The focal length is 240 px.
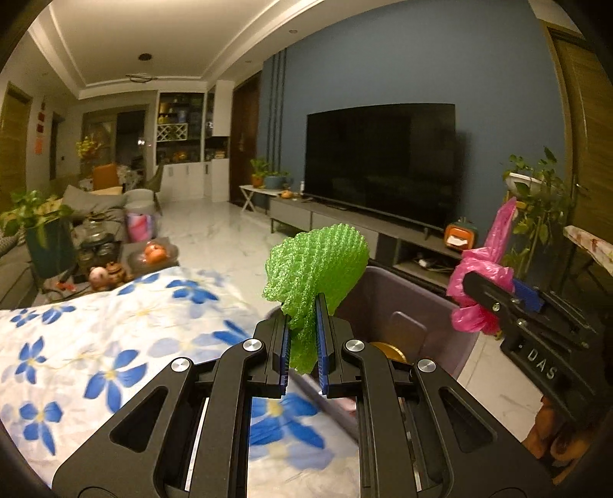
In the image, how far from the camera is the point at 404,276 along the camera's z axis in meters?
1.33

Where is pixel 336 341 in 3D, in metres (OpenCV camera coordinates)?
(0.012, 0.036, 0.081)

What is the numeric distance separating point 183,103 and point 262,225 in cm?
354.2

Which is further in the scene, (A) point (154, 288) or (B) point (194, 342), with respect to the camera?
(A) point (154, 288)

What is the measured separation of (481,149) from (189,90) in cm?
507.6

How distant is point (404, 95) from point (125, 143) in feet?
16.15

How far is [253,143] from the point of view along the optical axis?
343.5 cm

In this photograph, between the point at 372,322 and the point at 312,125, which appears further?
the point at 312,125

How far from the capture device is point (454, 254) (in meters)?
1.09

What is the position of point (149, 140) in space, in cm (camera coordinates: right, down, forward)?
(-315.6, -211.4, 365.2)

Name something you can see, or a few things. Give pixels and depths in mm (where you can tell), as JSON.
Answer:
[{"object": "pink bag", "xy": [474, 263], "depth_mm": 142}, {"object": "blue-flowered white cloth", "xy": [96, 345]}, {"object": "green foam net sleeve", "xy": [318, 264]}, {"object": "TV", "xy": [379, 161], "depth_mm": 1598}, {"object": "grey trash bin", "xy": [418, 299], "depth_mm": 335}]

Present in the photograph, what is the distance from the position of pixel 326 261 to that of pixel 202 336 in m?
0.23

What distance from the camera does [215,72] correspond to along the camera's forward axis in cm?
327.7

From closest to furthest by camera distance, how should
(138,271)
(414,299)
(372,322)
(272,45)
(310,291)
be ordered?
(310,291) → (414,299) → (372,322) → (138,271) → (272,45)

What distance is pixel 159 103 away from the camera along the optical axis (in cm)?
346.9

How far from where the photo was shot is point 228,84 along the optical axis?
3591mm

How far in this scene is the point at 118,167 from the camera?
2387 mm

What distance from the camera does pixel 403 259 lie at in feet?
4.63
